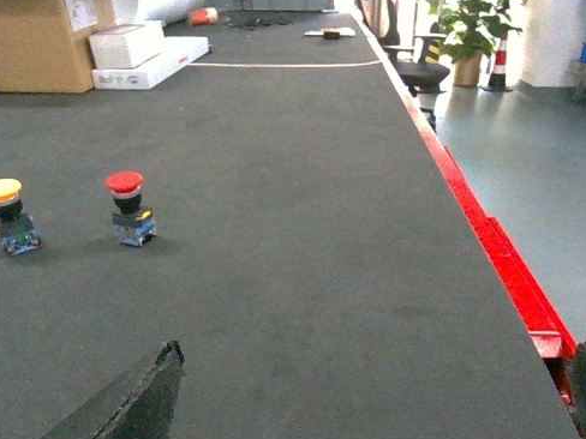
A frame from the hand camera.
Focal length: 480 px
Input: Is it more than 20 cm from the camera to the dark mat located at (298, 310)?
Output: Yes.
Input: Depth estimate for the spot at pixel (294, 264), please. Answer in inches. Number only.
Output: 20.6
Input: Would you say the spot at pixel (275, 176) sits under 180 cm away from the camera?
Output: Yes.
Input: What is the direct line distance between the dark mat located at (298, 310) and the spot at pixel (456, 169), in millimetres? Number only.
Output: 427
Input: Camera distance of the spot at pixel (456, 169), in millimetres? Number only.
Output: 752
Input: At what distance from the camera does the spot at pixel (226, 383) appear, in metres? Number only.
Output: 0.374
